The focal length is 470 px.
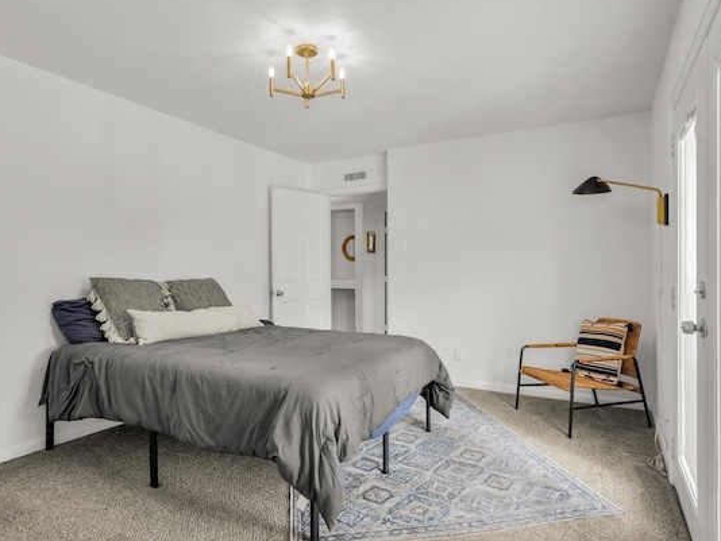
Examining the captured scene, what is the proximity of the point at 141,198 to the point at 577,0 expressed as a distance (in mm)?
3138

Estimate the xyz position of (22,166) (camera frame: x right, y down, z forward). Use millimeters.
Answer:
(-2097, -644, 2850)

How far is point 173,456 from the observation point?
9.18 feet

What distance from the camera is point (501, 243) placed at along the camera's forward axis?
4.35 m

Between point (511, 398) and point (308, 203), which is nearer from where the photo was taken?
point (511, 398)

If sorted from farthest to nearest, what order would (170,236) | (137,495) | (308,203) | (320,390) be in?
(308,203) > (170,236) > (137,495) > (320,390)

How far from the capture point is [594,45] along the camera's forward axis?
8.85ft

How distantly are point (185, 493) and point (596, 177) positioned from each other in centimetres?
358

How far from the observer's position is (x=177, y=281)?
3699 millimetres

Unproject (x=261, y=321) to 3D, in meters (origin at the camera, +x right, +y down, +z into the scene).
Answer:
(-0.84, 0.43, 3.92)

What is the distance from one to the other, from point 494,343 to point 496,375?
0.99 feet

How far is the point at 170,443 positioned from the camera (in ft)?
9.90

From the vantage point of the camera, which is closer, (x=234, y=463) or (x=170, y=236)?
(x=234, y=463)

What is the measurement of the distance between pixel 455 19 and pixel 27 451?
354cm

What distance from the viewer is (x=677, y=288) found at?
2440 mm

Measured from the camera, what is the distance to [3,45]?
2632 millimetres

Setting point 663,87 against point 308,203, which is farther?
point 308,203

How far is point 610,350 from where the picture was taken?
347 centimetres

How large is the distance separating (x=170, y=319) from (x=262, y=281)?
170cm

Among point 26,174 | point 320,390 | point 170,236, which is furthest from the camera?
point 170,236

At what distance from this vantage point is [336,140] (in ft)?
15.1

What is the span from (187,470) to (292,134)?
3.00m

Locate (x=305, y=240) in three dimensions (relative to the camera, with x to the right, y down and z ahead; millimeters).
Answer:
(-613, -331, 5183)
